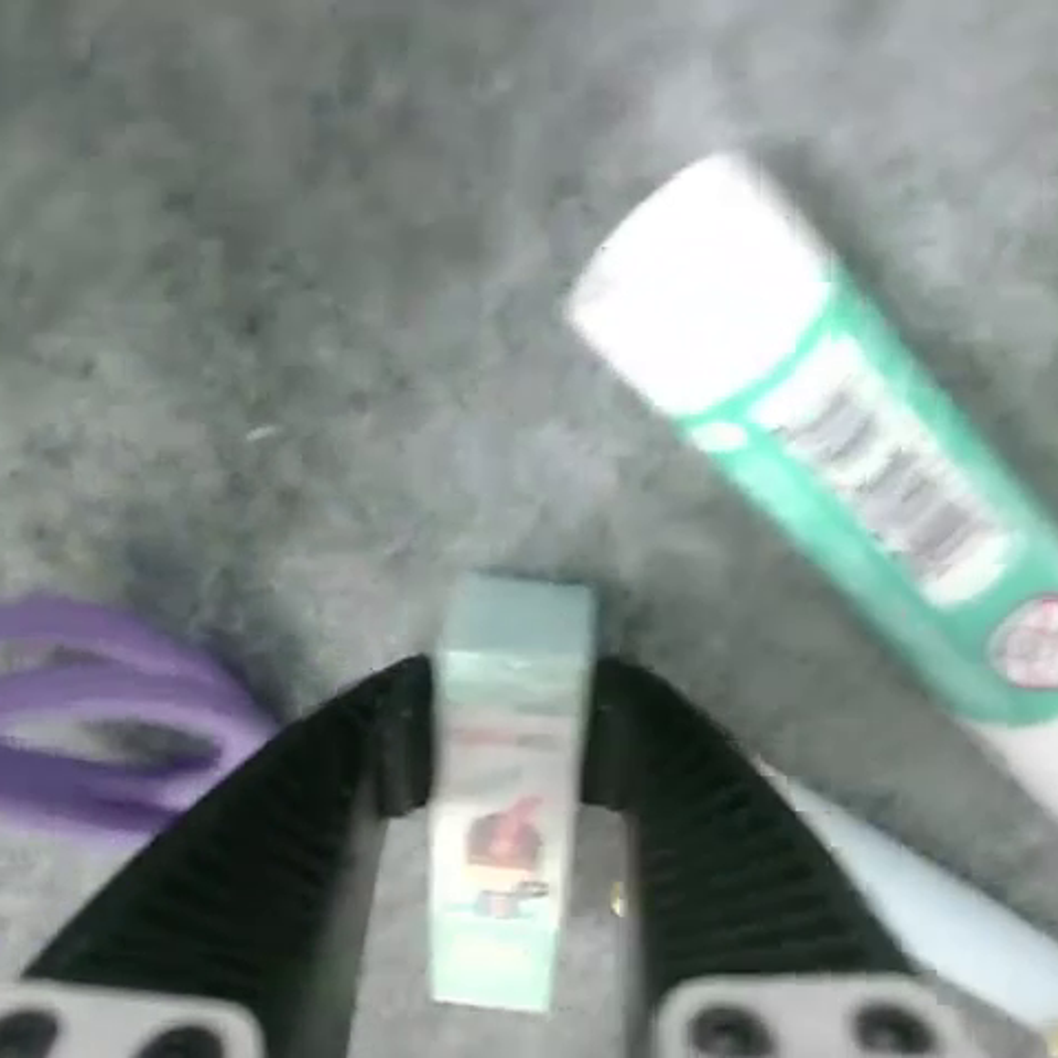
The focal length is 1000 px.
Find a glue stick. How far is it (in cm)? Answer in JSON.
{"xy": [889, 499], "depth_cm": 11.0}
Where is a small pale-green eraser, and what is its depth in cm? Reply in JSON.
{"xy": [510, 880], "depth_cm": 13.1}
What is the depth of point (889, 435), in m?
0.108
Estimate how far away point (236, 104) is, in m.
0.105
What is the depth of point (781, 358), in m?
0.103
